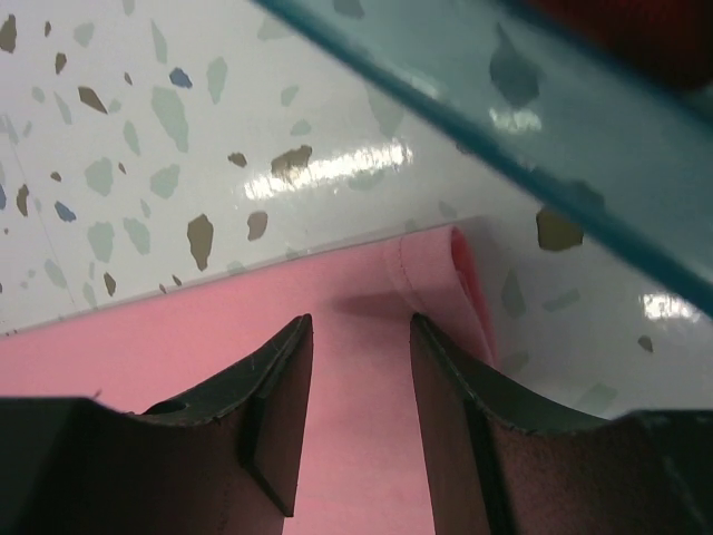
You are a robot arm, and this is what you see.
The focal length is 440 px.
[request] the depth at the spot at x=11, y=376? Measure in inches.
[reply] Depth: 11.9 inches.
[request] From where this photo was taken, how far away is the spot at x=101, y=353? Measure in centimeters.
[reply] That's 24.2 centimeters.
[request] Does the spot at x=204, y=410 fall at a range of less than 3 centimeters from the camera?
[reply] No.
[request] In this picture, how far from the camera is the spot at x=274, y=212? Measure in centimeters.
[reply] 16.4 centimeters.
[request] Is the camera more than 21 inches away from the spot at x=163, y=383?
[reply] No.
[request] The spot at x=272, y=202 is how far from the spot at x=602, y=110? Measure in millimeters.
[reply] It comes to 110 millimeters.
